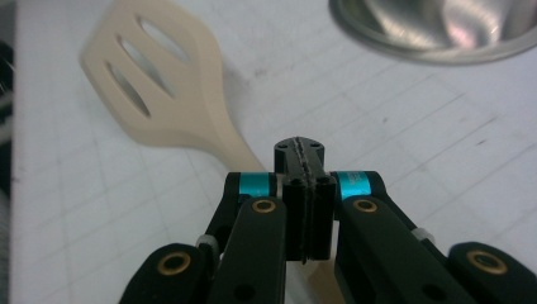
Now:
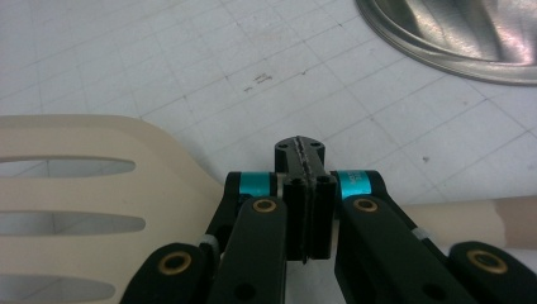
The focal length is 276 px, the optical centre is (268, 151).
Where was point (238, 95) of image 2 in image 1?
[241, 89]
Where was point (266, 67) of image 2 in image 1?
[262, 66]
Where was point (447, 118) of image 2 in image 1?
[408, 91]
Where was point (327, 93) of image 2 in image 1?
[312, 81]
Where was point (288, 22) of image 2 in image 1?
[278, 31]
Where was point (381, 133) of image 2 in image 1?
[356, 107]
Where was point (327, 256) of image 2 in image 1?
on the gripper
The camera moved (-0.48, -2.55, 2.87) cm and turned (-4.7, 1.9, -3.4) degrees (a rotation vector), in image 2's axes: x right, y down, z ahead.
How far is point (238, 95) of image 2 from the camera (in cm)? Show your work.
Same point in image 1: (241, 89)
Lens distortion: small
With the camera's turn undone = (241, 89) rotated by (4.7, -1.9, 3.4) degrees = (236, 63)
Shift in y = 63 − 95 = -32 px
Pixels from centre = 63 − 151 = -88 px
Depth = (focal length × move down − pixels from centre × move ahead) ÷ shift = (276 × (-2.55) − (-88) × 2.87) ÷ (-32) = (-703.8 − (-252.56)) ÷ (-32) = -451.24 ÷ (-32) = 14.1 cm
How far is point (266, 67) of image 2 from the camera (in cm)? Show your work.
Same point in image 1: (262, 66)
Lens distortion: small
With the camera's turn undone = (262, 66) rotated by (4.7, -1.9, 3.4) degrees = (258, 40)
Shift in y = 40 − 67 = -27 px
Pixels from centre = 40 − 151 = -111 px
Depth = (focal length × move down − pixels from centre × move ahead) ÷ shift = (276 × (-2.55) − (-111) × 2.87) ÷ (-27) = (-703.8 − (-318.57)) ÷ (-27) = -385.23 ÷ (-27) = 14.3 cm
